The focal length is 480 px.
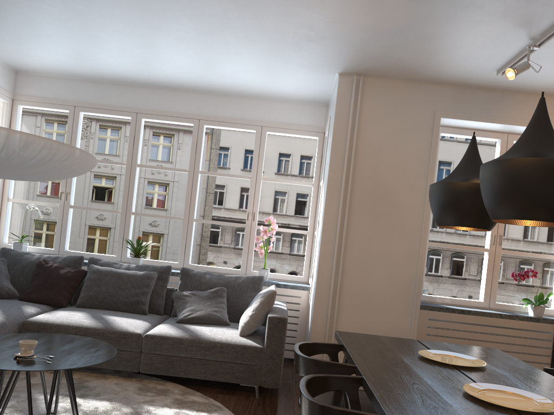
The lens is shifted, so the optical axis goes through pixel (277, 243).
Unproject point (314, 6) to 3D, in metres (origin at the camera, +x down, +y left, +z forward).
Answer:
(-1.55, -0.25, 3.13)

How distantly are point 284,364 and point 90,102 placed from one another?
3.52 metres

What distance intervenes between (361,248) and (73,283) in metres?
2.67

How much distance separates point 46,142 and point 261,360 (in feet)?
7.08

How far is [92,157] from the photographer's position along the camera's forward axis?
298cm

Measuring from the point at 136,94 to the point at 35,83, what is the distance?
1124 mm

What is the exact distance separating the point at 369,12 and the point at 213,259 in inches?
2277

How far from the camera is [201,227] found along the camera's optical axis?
196ft

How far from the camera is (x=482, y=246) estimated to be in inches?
1903

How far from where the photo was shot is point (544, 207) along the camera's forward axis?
1790 mm

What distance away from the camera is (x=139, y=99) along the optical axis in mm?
5254

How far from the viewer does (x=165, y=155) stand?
60.6m

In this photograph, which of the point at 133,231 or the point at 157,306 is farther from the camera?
the point at 133,231

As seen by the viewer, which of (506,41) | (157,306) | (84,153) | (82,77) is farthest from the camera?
(82,77)

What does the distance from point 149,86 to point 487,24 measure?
3.51m

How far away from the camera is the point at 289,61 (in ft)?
13.6

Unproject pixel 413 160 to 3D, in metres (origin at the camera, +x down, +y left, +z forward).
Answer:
(-0.74, -1.21, 4.27)

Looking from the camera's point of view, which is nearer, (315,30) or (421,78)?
(315,30)

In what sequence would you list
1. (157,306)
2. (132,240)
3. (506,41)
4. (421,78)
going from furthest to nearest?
(132,240) > (157,306) > (421,78) > (506,41)

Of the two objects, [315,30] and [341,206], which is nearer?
[315,30]

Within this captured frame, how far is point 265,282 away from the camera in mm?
4916

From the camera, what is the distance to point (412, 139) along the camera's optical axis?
4.27 meters

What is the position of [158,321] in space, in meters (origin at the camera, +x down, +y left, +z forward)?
(0.70, 1.06, 4.28)
